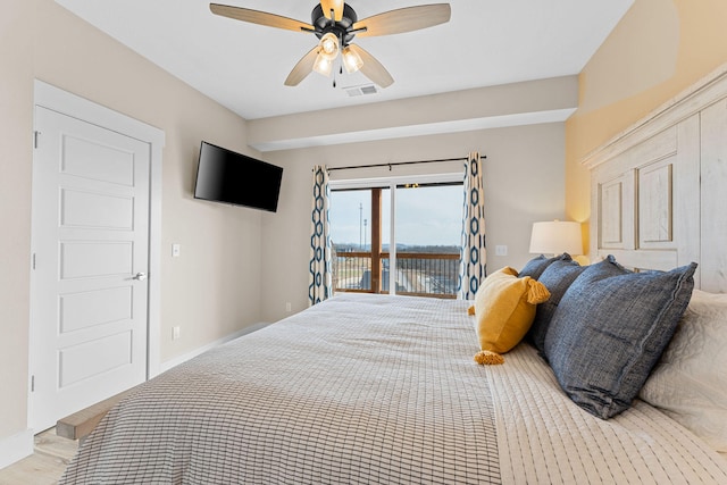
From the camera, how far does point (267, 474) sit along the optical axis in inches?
31.4

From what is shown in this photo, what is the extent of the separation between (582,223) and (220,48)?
10.8 ft

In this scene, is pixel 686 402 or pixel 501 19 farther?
pixel 501 19

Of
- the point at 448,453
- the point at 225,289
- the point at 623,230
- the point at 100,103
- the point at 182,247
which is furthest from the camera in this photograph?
the point at 225,289

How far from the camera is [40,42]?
197cm

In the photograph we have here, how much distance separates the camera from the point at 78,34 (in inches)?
86.1

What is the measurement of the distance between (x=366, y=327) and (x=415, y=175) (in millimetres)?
2382

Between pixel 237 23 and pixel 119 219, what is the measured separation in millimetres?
1707

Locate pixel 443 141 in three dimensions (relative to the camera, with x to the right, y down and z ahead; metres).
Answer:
(0.89, -1.12, 3.56)

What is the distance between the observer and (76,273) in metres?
2.21

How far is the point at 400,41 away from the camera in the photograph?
7.89ft

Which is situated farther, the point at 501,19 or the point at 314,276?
the point at 314,276

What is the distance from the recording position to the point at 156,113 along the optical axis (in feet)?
9.10

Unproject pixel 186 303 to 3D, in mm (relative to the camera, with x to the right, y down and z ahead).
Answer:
(-1727, 600, 3146)

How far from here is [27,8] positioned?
6.23 ft

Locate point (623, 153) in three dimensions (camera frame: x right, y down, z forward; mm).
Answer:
(1593, -544, 1975)

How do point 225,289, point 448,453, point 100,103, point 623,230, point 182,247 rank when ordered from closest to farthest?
point 448,453 < point 623,230 < point 100,103 < point 182,247 < point 225,289

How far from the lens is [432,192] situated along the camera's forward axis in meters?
3.75

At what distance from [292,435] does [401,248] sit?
3.16m

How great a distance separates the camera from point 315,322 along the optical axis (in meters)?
1.79

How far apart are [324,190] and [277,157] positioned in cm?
86

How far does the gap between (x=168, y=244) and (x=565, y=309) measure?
3.08 meters

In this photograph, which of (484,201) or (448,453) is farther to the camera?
(484,201)
